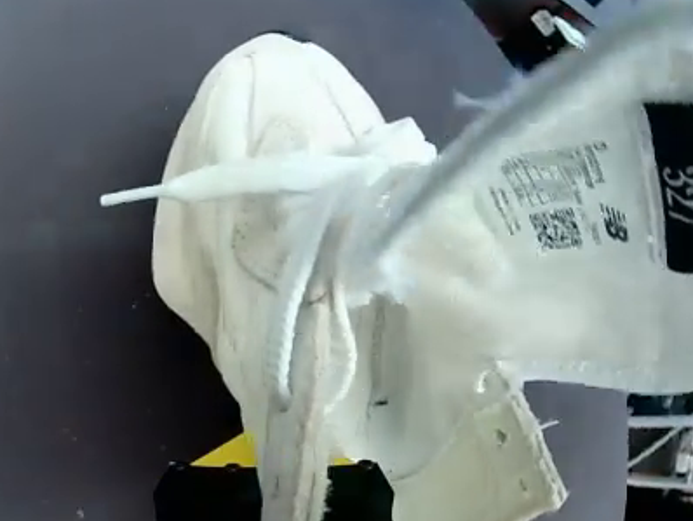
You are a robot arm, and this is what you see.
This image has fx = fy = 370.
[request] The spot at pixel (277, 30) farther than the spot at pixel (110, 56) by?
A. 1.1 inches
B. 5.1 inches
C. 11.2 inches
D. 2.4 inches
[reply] D
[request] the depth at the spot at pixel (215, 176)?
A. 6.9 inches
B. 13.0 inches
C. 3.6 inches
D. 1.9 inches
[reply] C
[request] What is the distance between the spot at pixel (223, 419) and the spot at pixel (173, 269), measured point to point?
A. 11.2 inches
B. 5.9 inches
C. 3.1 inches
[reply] C
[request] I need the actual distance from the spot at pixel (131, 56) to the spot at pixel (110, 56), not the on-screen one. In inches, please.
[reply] 0.6 inches
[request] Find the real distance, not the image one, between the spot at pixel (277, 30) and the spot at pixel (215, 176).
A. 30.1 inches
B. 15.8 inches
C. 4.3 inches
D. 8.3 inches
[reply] D
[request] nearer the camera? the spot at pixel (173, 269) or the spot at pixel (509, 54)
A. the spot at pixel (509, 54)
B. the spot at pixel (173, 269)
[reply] B
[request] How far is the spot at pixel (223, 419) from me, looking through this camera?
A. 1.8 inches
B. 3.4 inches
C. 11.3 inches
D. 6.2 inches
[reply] D
